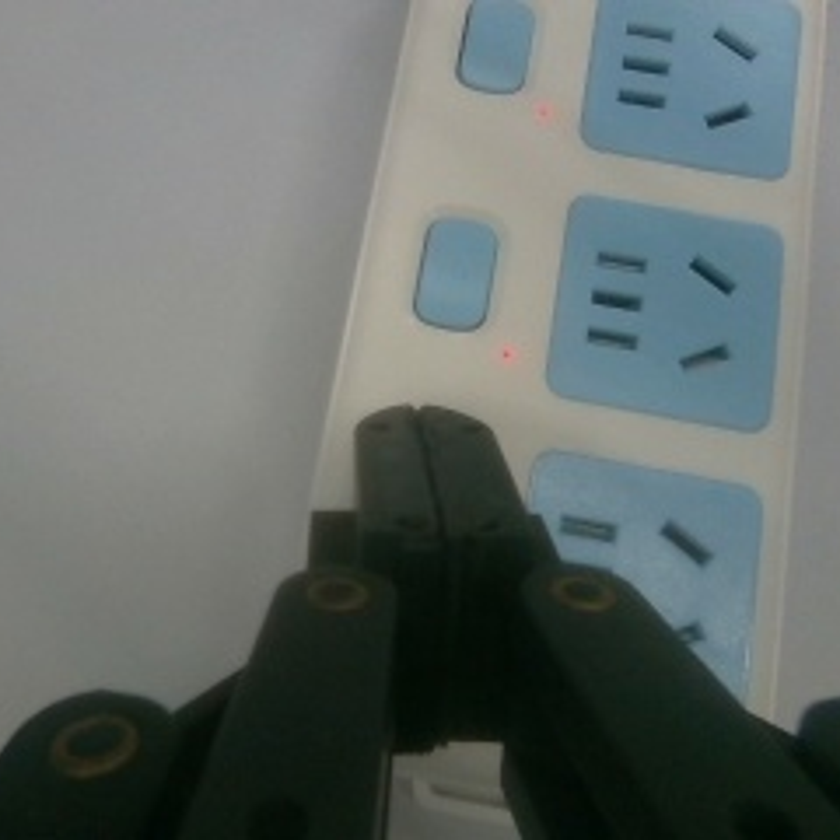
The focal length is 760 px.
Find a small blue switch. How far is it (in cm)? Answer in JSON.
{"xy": [460, 250], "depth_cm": 12.3}
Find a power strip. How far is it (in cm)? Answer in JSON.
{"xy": [579, 306], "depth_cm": 12.0}
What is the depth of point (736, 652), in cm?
10.9
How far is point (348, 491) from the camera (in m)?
0.093
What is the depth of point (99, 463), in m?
0.144
